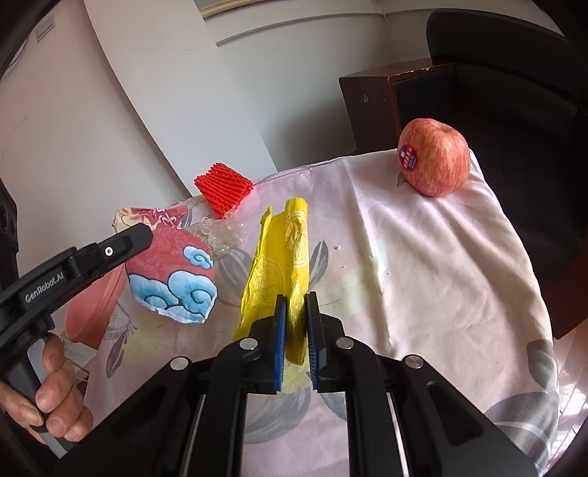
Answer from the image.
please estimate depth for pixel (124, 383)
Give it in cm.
17.0 centimetres.
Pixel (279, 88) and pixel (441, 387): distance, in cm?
99.1 centimetres.
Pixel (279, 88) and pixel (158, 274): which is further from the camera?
Pixel (279, 88).
